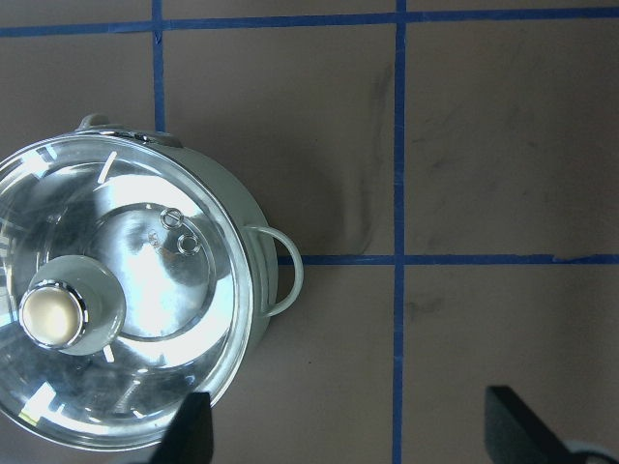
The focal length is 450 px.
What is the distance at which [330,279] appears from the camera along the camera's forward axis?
18.14 inches

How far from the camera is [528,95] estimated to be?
0.434 m

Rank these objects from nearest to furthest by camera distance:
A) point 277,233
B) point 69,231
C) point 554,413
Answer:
1. point 277,233
2. point 69,231
3. point 554,413

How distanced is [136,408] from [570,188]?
444 mm

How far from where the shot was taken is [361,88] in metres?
0.441

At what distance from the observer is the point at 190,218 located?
1.180 ft

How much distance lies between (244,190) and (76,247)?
153mm

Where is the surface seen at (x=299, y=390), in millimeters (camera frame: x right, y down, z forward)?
(-17, 171, 473)

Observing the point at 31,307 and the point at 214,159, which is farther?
the point at 214,159

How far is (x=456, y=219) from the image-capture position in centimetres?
44.9

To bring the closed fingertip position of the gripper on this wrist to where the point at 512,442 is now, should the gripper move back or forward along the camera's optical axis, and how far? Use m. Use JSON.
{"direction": "back", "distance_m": 0.034}

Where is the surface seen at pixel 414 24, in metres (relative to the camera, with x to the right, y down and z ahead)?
(0.096, -0.199, 0.433)

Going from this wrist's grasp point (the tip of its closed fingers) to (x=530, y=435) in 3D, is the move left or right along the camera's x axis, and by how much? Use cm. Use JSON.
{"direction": "right", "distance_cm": 4.5}

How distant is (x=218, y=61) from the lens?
44.5 cm

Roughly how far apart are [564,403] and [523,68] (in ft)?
1.125

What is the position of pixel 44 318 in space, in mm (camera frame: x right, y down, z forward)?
(-168, 56, 276)

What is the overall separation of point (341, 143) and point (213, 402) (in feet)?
0.868

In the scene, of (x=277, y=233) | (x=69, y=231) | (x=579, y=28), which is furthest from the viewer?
(x=579, y=28)

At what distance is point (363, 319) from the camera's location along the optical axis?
463 millimetres

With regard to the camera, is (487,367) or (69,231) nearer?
(69,231)

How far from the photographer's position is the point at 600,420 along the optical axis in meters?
0.461

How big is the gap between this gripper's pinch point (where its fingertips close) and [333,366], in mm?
321

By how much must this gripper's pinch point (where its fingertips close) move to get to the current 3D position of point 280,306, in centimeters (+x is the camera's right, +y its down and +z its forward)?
(-3.7, -0.1, 18.0)

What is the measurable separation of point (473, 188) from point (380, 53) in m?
0.161

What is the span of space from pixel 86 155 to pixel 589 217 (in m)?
0.459

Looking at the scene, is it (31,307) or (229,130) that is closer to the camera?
(31,307)

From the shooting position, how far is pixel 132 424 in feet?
1.149
